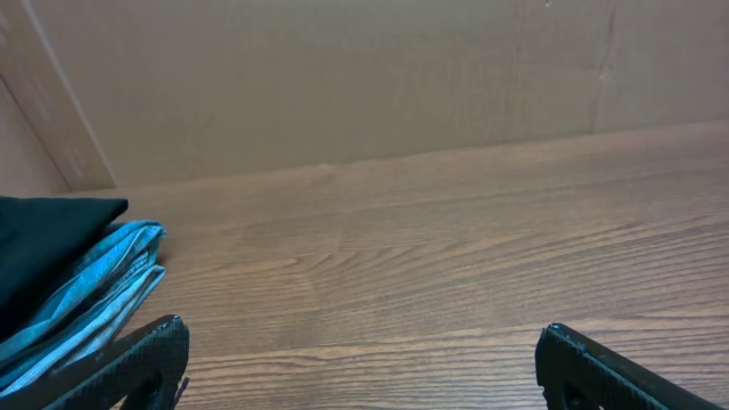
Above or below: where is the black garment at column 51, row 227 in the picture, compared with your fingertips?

above

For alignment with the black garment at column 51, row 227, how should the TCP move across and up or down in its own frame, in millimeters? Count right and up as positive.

-278, -87

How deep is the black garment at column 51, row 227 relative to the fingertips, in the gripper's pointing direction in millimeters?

211

